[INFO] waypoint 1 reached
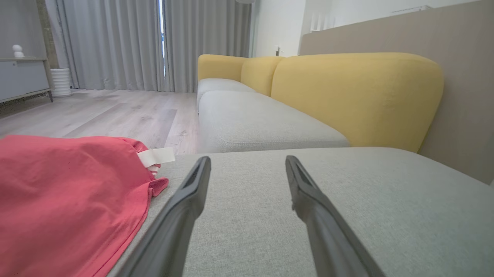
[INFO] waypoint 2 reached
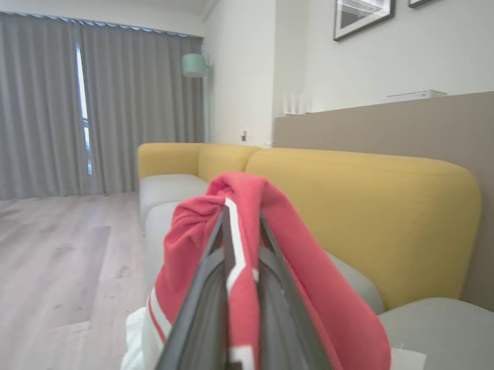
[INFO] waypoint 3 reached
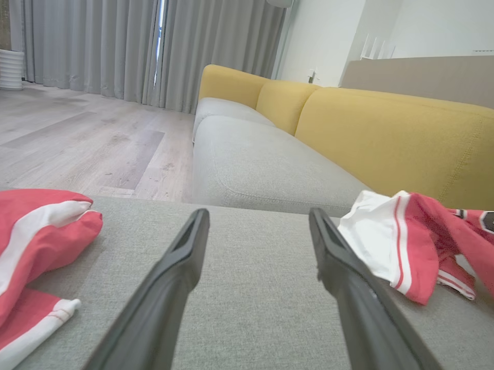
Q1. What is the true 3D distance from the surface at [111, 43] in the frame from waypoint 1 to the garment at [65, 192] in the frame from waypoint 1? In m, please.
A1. My estimate is 3.70 m.

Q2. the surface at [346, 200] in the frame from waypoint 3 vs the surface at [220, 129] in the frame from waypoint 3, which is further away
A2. It would be the surface at [220, 129] in the frame from waypoint 3.

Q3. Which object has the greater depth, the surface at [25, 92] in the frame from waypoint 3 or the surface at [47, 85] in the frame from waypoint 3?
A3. The surface at [47, 85] in the frame from waypoint 3 is more distant.

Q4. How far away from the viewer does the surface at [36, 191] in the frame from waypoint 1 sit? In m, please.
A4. It's roughly 0.17 m from the lens.

